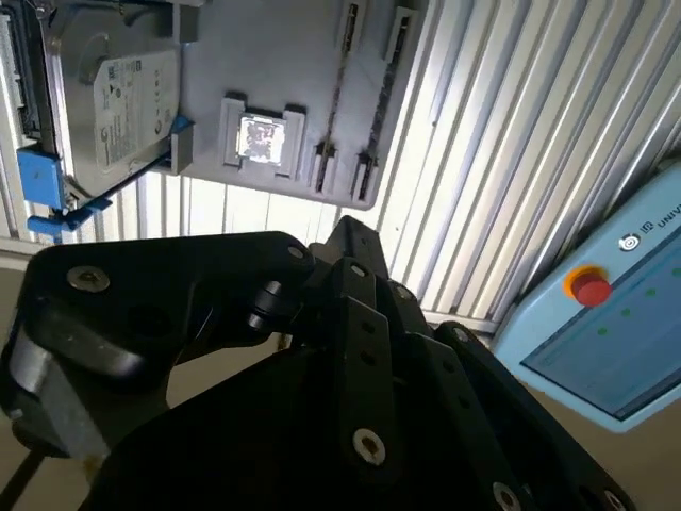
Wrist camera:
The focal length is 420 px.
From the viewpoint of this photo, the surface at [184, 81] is 32.0 cm away.
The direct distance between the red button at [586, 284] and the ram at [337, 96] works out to 26.4 cm.
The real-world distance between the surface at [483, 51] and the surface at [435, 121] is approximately 6.1 cm.
